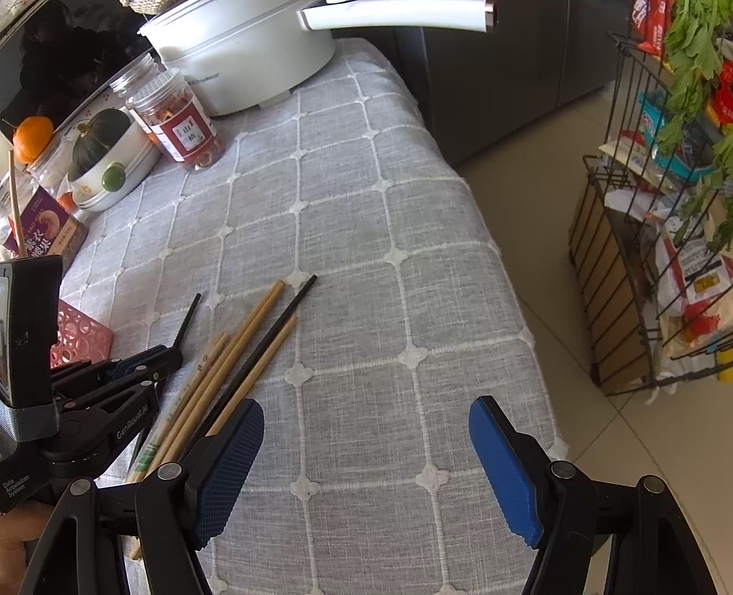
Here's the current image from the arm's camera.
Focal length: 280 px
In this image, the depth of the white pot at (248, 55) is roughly 285 millimetres.
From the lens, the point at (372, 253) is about 236 millimetres away.
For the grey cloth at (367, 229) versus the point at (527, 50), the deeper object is the point at (527, 50).
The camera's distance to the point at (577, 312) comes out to 487 millimetres.
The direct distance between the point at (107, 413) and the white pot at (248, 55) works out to 374 millimetres.
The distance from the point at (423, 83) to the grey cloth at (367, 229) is 361 millimetres.
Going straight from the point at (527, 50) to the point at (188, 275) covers 697 millimetres.
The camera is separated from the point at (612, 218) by 322 millimetres.
